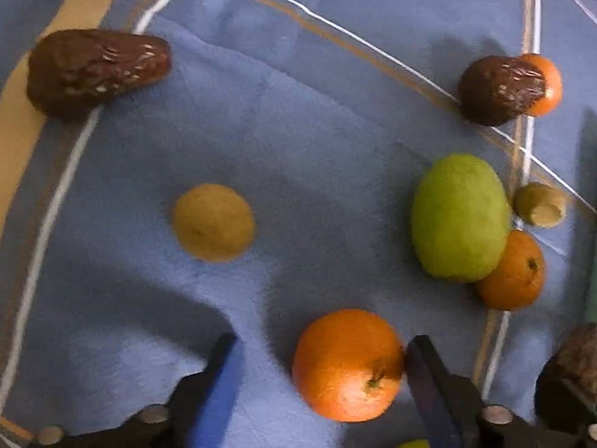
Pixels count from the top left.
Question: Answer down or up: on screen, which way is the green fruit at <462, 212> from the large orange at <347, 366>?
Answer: up

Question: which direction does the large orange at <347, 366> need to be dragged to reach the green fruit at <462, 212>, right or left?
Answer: right

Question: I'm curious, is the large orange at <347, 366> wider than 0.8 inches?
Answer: yes

